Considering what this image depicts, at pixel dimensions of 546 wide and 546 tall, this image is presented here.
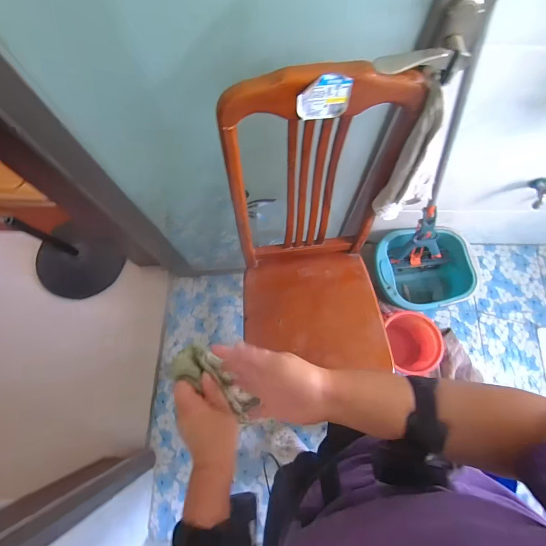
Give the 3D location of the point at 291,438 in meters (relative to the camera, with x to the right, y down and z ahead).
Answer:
(0.068, 0.600, 1.147)

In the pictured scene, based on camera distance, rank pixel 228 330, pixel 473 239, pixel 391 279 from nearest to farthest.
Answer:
pixel 391 279
pixel 228 330
pixel 473 239

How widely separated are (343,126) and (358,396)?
442mm

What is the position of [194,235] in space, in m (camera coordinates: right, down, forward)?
(-0.331, -0.161, 1.344)

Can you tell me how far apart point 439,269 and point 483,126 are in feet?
1.880

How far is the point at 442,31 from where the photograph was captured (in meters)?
0.420

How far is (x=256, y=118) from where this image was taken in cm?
81.8

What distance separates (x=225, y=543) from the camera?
34.4cm

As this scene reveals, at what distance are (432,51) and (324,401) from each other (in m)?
0.474

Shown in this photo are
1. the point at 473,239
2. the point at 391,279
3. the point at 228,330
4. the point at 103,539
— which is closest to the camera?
the point at 103,539

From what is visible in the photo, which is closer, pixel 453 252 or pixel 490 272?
pixel 453 252

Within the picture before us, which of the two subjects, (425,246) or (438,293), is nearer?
(425,246)

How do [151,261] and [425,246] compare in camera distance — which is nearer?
[425,246]

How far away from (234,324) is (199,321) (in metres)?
0.150

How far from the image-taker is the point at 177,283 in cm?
136.5

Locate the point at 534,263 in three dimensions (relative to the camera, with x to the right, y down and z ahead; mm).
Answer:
(1134, -42, 1375)

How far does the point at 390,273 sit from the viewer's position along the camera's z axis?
120.3 cm

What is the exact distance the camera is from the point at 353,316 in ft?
2.970

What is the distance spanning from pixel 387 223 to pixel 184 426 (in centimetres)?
111.3

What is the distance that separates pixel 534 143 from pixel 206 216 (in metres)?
1.230

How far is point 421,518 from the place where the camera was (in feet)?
0.775

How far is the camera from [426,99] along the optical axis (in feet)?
1.572

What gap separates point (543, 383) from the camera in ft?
4.025
